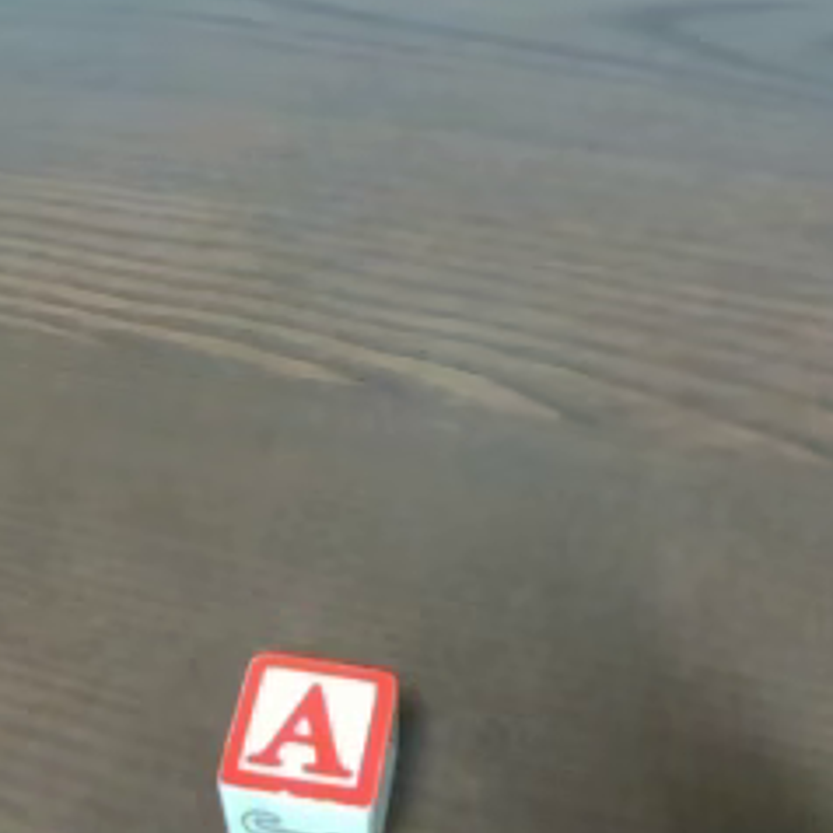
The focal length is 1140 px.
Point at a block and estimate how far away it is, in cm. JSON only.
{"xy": [306, 778], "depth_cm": 21.2}
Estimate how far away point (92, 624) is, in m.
0.274
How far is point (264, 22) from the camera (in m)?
0.486
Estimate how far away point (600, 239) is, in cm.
37.8
